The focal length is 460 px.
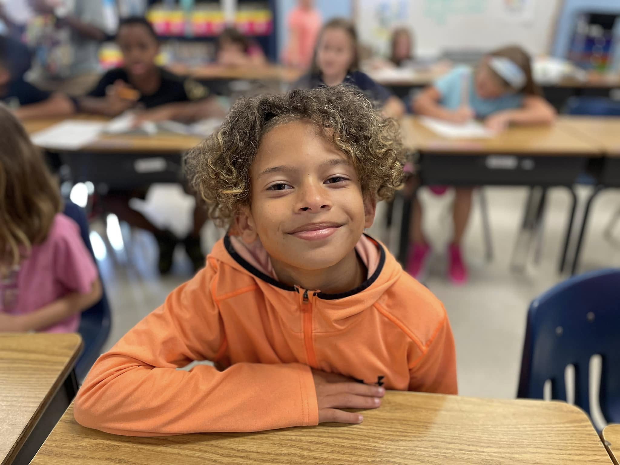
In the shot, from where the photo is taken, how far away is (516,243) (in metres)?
2.79

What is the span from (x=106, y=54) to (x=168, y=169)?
2.88 m

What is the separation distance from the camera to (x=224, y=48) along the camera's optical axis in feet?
14.5

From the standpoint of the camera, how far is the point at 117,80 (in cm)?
251

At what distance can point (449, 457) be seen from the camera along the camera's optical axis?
25.0 inches

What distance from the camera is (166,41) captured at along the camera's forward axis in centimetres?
512

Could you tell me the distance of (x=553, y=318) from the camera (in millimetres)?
920

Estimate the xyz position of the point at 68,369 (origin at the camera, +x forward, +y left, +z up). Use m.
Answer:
(0.77, 0.40, -0.23)

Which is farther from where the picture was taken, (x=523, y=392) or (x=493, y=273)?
(x=493, y=273)

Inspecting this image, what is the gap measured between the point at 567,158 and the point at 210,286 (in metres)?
1.89

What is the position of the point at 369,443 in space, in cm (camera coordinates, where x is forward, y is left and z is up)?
(65, -8, -30)

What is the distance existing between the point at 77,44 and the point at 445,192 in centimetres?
312

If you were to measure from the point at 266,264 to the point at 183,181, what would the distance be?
4.43 feet

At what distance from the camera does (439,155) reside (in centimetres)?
206

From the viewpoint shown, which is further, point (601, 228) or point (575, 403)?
point (601, 228)

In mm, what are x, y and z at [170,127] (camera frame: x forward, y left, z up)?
(2199, 662, 501)

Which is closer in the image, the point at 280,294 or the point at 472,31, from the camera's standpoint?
the point at 280,294

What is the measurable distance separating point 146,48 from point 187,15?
3.06 m

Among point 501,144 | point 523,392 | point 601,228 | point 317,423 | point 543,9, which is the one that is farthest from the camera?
point 543,9

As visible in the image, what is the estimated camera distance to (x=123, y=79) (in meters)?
2.49

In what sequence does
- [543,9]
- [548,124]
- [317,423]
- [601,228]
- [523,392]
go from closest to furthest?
[317,423] → [523,392] → [548,124] → [601,228] → [543,9]

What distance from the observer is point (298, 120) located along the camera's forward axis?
2.23 ft

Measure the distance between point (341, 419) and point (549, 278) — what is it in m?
2.15
